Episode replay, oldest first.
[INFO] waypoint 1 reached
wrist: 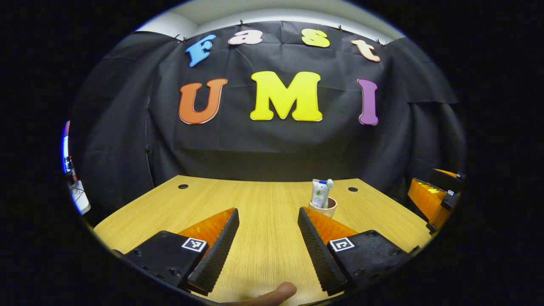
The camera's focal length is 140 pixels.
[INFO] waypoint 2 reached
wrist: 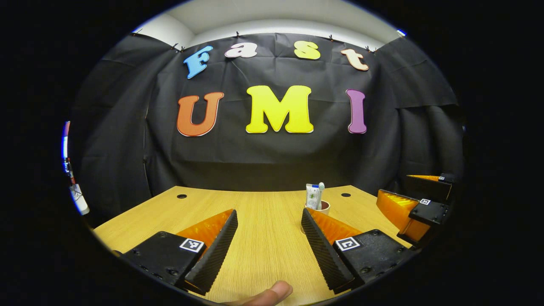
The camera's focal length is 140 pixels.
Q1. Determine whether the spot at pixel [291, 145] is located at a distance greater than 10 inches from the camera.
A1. yes

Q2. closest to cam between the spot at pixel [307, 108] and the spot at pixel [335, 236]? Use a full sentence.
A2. Between the spot at pixel [307, 108] and the spot at pixel [335, 236], the one that comes first in depth is the spot at pixel [335, 236].

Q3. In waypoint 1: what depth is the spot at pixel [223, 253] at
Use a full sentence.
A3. In camera coordinates, the spot at pixel [223, 253] has a depth of 3 inches.

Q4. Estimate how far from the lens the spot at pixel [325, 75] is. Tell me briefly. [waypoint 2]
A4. The spot at pixel [325, 75] sits 19 inches from the camera.

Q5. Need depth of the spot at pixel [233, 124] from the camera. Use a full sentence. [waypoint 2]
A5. Relative to the camera, the spot at pixel [233, 124] sits at a depth of 21 inches.

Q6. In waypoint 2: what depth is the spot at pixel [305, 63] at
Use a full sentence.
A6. The estimated depth of the spot at pixel [305, 63] from the camera is 19 inches.

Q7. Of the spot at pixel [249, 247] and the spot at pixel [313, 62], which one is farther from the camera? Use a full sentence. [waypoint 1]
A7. Of the two, the spot at pixel [313, 62] and the spot at pixel [249, 247], the farther is the spot at pixel [313, 62].

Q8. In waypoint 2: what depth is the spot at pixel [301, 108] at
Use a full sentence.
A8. From the lens, the spot at pixel [301, 108] is about 21 inches away.

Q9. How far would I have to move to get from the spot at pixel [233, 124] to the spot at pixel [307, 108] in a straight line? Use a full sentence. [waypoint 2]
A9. The direct distance between the spot at pixel [233, 124] and the spot at pixel [307, 108] works out to 13 inches.

